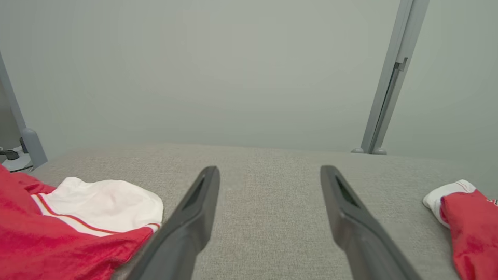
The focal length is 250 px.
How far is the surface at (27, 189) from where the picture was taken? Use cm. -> 27.9
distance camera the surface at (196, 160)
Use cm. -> 38.5
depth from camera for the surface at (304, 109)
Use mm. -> 688
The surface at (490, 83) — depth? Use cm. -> 61.3
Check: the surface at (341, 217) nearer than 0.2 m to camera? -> yes
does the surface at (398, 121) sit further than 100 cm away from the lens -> no
